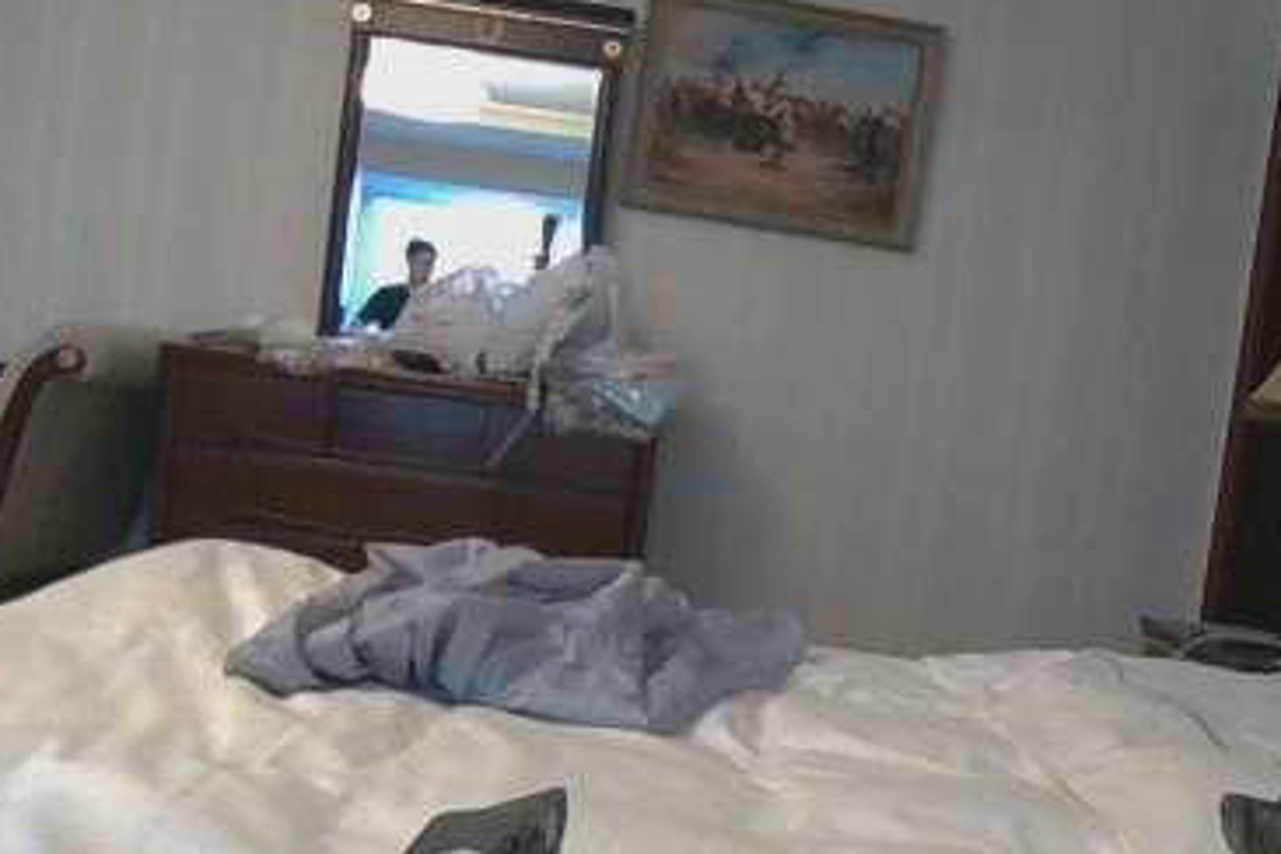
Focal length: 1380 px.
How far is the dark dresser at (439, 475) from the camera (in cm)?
321.4
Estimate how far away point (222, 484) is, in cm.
321.0
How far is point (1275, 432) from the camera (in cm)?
373.7
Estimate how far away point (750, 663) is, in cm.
158.7
